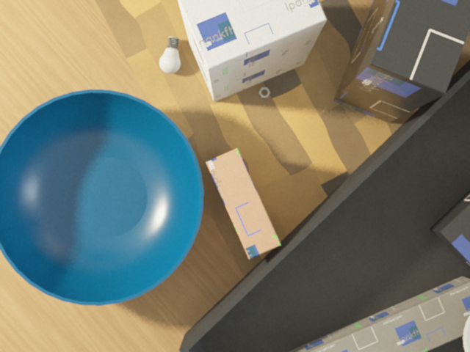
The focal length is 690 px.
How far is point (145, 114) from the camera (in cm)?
64.8
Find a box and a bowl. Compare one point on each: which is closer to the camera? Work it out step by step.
Box: at (250, 39), depth ≈ 51.8 cm
Bowl: at (98, 197), depth ≈ 68.0 cm
Compare the depths: 51.8 < 68.0
Answer: box
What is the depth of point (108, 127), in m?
0.67
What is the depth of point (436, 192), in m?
0.68
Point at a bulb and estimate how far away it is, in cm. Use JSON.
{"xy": [170, 56], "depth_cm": 66.9}
